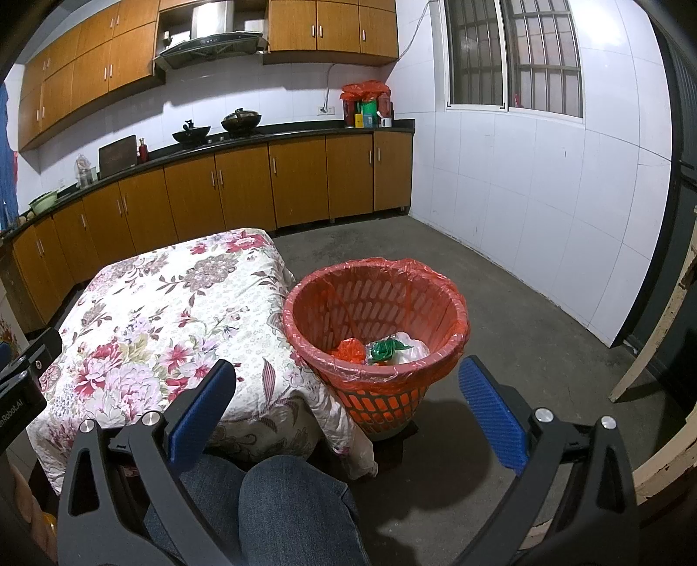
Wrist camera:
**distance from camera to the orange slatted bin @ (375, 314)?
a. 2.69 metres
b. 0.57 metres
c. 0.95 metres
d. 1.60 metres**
b. 0.57 metres

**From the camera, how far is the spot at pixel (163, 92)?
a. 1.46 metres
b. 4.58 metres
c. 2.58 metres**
a. 1.46 metres

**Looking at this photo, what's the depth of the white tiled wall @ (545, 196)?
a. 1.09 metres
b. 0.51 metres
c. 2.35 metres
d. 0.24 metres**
a. 1.09 metres

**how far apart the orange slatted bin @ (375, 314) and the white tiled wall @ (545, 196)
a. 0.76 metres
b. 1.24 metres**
b. 1.24 metres

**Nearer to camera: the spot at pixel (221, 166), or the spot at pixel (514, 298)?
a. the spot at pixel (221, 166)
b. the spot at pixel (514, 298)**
b. the spot at pixel (514, 298)

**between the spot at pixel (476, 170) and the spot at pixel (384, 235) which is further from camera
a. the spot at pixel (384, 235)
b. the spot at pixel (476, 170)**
a. the spot at pixel (384, 235)

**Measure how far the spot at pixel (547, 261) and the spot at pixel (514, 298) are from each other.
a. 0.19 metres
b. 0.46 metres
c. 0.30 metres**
c. 0.30 metres

